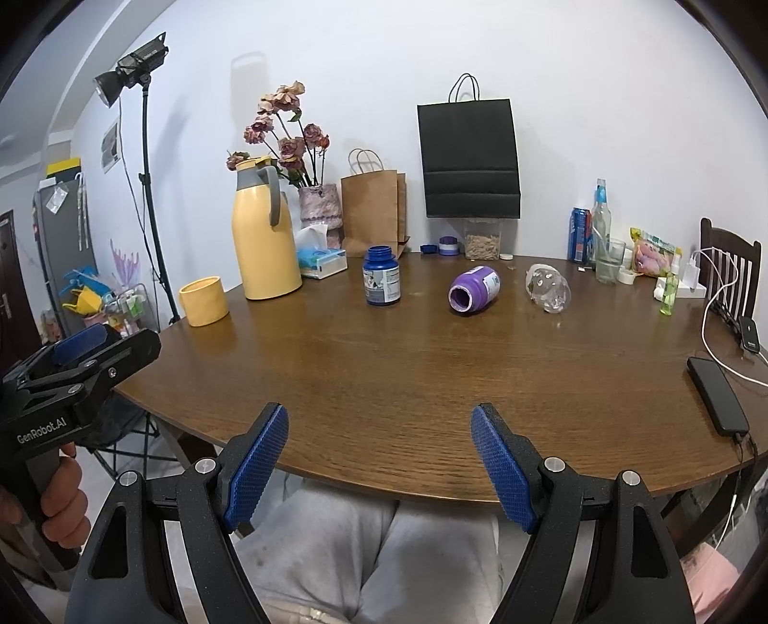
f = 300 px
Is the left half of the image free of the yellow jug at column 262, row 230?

no

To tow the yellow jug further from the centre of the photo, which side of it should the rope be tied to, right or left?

left

